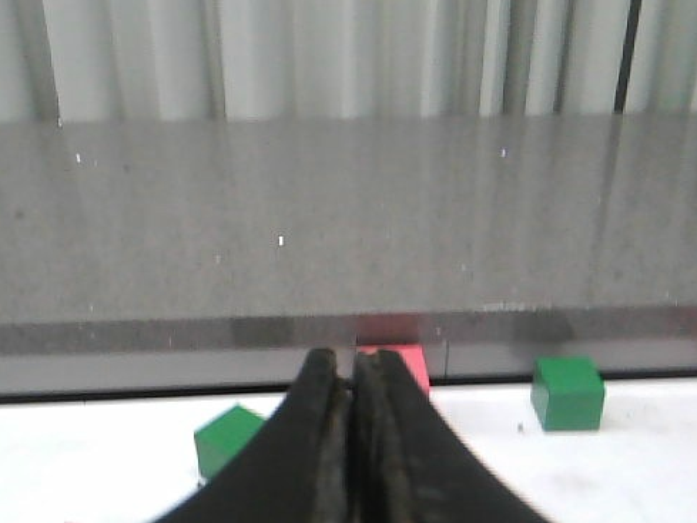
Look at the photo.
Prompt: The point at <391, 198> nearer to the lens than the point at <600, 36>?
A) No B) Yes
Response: B

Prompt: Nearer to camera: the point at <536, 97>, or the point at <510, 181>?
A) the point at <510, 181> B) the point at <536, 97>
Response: A

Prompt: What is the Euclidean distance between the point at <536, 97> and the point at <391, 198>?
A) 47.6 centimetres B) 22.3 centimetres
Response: A

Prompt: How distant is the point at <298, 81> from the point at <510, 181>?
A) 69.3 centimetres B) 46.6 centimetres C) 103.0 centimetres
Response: B

